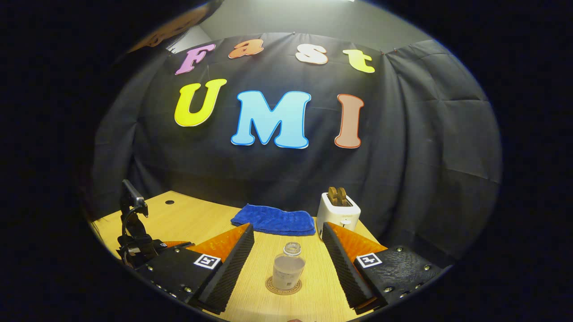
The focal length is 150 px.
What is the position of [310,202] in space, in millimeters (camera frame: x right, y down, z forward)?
(102, 193, 613)

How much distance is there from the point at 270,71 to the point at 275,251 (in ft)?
2.824

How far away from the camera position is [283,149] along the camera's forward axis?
23.06 inches

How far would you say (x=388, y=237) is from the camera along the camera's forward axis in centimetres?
51.2

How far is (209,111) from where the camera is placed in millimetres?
576

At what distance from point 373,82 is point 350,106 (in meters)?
0.268

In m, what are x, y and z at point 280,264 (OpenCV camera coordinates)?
(-0.014, 0.194, 0.189)

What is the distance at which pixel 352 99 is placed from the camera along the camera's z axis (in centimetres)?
57.3

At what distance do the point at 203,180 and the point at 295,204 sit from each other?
1.518 feet

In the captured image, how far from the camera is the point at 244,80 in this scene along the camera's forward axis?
0.567 metres

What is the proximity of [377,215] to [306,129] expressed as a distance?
596 millimetres

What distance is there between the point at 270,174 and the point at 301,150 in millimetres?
173

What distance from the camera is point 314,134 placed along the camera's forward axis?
58.1cm

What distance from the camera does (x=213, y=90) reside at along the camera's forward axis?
568 mm

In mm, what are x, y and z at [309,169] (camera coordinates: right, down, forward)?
(90, 21, 592)

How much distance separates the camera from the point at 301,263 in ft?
0.623

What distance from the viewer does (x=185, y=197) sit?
2.030ft

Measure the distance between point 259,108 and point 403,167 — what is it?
0.755m
